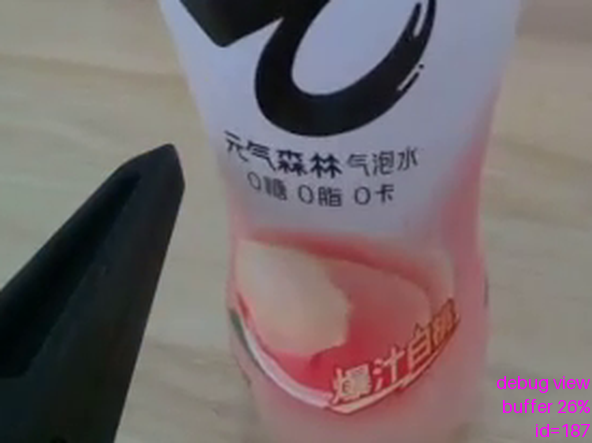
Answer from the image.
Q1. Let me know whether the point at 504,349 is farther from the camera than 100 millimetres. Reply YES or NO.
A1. YES

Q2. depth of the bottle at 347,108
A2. 103 millimetres

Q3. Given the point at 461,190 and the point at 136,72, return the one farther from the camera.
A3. the point at 136,72

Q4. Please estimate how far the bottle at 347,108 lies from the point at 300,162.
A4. 14 millimetres

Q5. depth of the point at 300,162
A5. 113 millimetres

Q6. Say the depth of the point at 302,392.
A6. 155 millimetres

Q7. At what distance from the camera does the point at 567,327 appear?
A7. 218 millimetres

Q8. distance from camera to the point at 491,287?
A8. 235 millimetres

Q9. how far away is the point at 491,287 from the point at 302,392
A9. 104 millimetres

